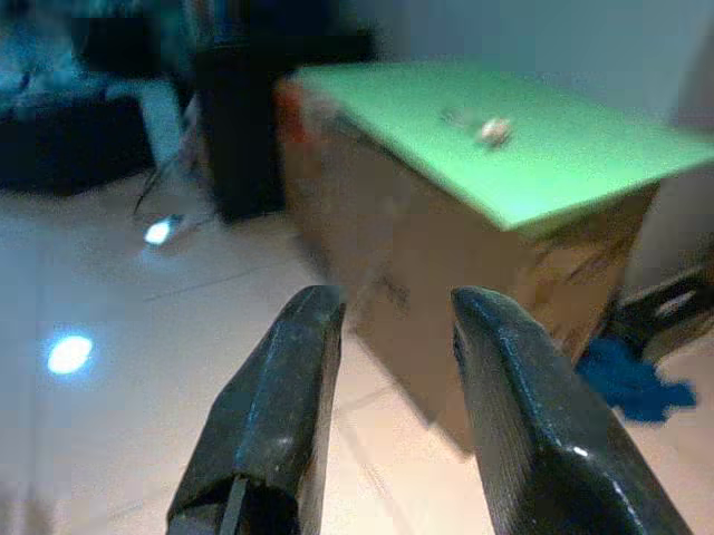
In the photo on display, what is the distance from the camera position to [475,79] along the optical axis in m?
0.898

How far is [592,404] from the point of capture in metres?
0.061

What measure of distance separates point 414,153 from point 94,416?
2.527ft

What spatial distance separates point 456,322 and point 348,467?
779mm

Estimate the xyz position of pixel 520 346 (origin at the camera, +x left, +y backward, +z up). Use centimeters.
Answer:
(-2.5, -7.1, -1.1)

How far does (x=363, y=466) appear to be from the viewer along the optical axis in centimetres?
80.4

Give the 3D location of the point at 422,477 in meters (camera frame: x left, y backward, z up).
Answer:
(-0.107, -0.793, -0.359)

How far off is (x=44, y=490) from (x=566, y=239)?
908 mm

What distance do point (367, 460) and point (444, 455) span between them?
142 mm

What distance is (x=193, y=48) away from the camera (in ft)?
3.388

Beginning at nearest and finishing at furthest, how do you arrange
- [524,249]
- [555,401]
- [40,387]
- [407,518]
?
[555,401], [524,249], [407,518], [40,387]

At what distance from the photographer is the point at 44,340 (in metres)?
0.985

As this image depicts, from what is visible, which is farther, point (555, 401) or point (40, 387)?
point (40, 387)

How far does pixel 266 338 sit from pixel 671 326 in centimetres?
111.1

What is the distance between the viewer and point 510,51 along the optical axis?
918mm

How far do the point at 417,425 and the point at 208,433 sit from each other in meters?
0.861

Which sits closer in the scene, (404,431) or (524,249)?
(524,249)

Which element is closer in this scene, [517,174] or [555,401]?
[555,401]

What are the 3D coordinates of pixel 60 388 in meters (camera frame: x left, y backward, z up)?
(0.602, -0.899, -0.230)

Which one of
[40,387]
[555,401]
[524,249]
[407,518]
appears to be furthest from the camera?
[40,387]

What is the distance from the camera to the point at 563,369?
66mm

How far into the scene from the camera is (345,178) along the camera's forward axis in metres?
0.904

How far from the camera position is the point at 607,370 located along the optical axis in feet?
3.060
